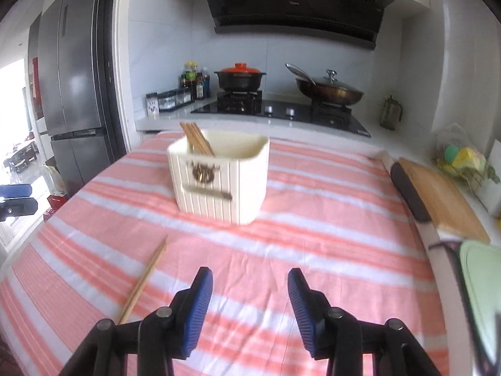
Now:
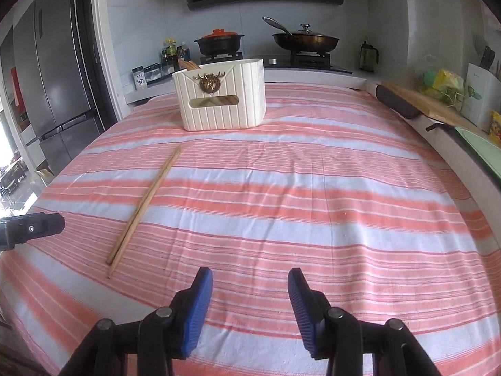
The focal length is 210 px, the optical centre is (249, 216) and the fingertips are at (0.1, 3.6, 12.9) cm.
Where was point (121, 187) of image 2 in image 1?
[109, 273]
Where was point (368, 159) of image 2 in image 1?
[350, 292]
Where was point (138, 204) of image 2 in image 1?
[123, 305]
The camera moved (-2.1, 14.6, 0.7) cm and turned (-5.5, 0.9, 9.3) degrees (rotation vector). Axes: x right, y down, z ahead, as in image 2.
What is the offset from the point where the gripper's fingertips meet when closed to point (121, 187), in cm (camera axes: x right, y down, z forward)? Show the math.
Same point in image 1: (109, 273)
Lens distortion: too large to triangulate
Estimated depth ≈ 27.4 cm
Right of the camera ≈ -19.3 cm
Down from the camera ≈ -4.4 cm
Offset = (right, down, depth) - fingertips = (-19.3, -4.4, 27.4) - (0.1, 3.6, 12.9) = (-19.4, -8.0, 14.5) cm
Between the fingers? no
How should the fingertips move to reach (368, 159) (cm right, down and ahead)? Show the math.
Same point in image 1: (350, 292)
Lens distortion: too large to triangulate
Estimated depth ≈ 27.0 cm
Right of the camera ≈ 17.9 cm
Down from the camera ≈ -8.5 cm
Offset = (right, down, depth) - fingertips = (17.9, -8.5, 27.0) - (0.1, 3.6, 12.9) = (17.8, -12.1, 14.1) cm
Between the fingers? no
